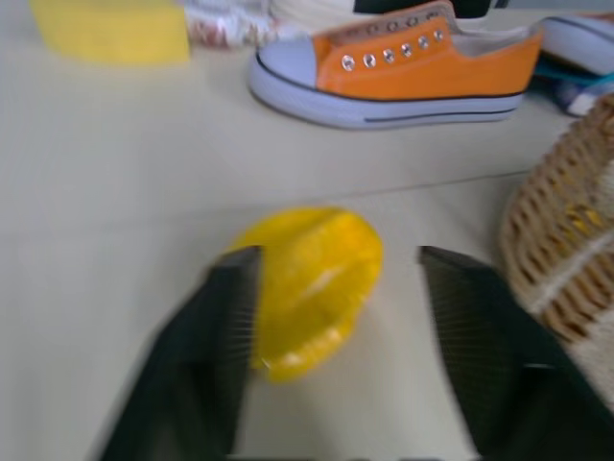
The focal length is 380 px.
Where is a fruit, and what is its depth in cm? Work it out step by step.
Location: (313, 282)
Edge pixels: (297, 209), (327, 358)
Size in the image = √((327 - 297)² + (358 - 209)²) = 152 px
Actual size ≈ 6.9 cm
Depth = focal length × actual size / size in the image = 380 × 6.9 / 152 = 17.2 cm
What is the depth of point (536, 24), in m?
0.364
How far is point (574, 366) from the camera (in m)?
0.064
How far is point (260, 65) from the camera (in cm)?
32.0
